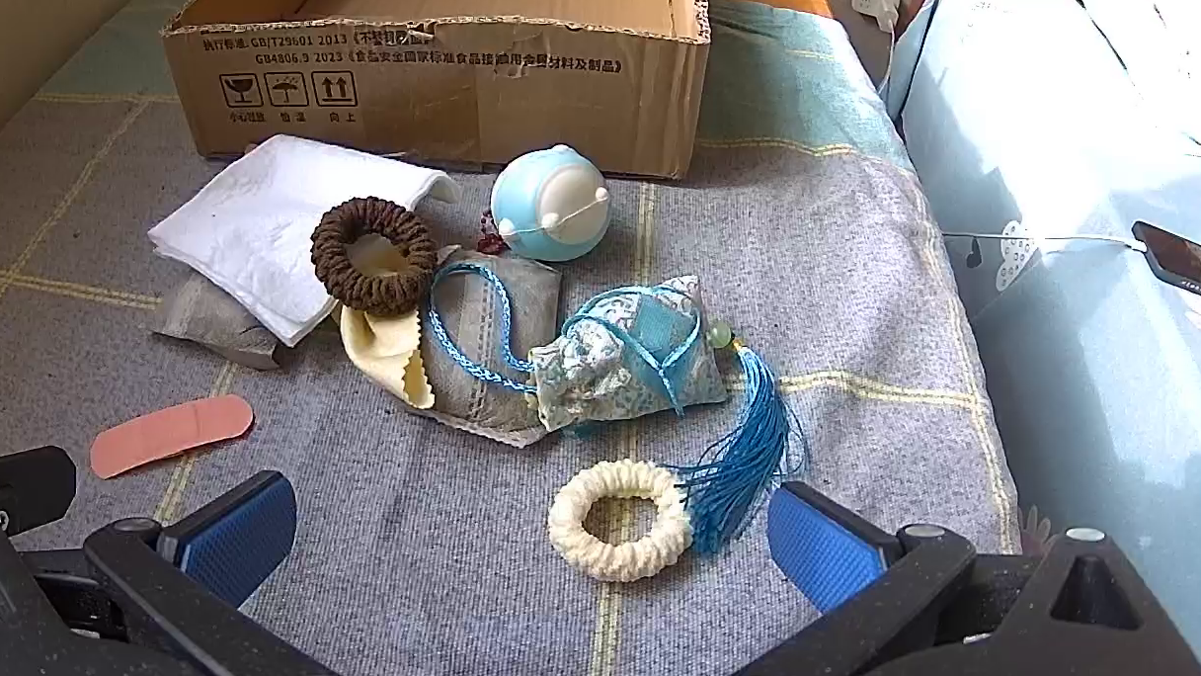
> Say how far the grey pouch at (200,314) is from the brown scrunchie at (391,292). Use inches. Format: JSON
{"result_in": 3.2}
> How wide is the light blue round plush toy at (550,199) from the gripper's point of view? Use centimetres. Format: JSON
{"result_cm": 4.5}
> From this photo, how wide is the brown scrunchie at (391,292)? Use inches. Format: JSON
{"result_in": 1.8}
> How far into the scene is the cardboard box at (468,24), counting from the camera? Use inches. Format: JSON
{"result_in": 11.2}
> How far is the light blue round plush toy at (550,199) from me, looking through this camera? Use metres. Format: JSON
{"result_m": 0.275}
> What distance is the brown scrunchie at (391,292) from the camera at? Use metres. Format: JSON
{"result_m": 0.251}
